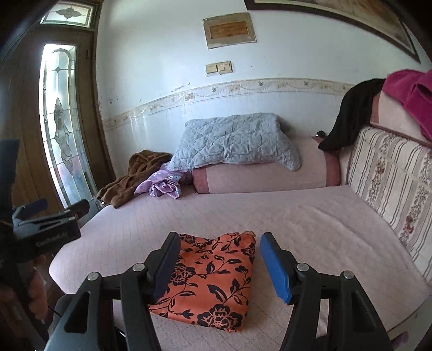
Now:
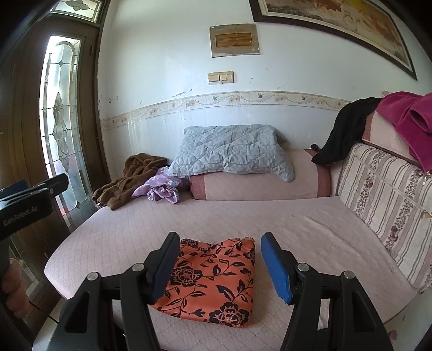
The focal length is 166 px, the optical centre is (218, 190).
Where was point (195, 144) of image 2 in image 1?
[195, 137]
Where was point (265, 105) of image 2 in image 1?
[266, 92]
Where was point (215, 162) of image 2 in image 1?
[215, 153]
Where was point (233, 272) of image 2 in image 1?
[227, 269]
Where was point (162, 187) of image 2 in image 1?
[163, 182]
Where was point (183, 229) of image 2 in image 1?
[182, 225]
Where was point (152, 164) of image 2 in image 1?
[154, 160]
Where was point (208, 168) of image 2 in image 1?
[209, 160]
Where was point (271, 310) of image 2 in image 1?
[270, 313]
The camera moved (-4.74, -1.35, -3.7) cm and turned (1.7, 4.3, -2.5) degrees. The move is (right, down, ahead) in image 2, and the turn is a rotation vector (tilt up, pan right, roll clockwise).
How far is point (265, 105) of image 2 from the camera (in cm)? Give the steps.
Match in image 1: (266, 92)
Lens distortion: too large to triangulate
Depth ~ 95.1 cm
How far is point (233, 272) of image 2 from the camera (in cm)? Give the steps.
Match in image 1: (227, 269)
Lens distortion: too large to triangulate
Depth ~ 36.1 cm
